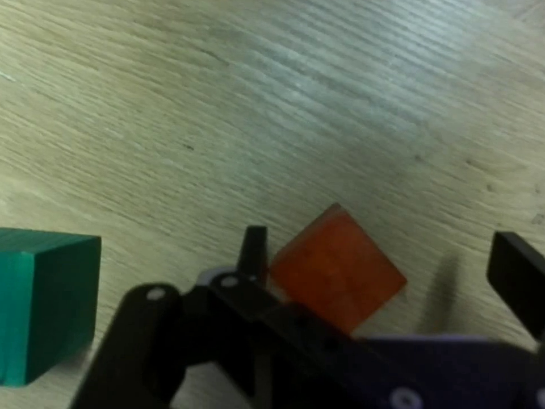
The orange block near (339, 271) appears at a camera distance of 155 mm.
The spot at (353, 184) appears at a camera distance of 190 mm.
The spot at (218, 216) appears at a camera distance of 195 mm.
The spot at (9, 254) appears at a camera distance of 152 mm.
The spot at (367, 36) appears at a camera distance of 189 mm.
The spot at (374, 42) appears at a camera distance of 189 mm.
